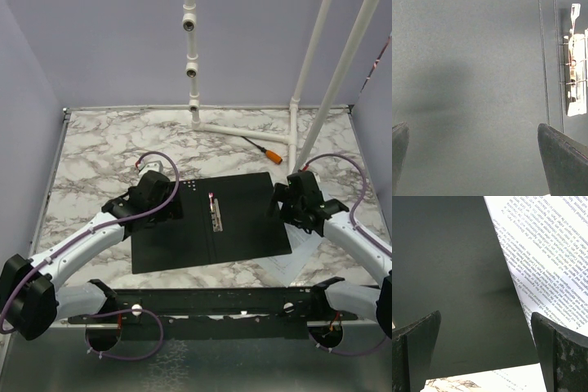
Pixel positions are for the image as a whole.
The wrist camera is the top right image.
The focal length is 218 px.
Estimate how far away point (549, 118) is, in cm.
27.0
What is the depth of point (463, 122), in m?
0.246
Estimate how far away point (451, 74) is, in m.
0.234
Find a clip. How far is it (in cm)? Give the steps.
Position in the image: (578, 76)
Edge pixels: (577, 3), (580, 114)
Apparent span = √((580 − 577)² + (114 − 3)²) = 111 px
Physical span ≈ 13.4 cm
Distance = focal length × physical span / apparent span = 218 × 13.4 / 111 = 26.3 cm
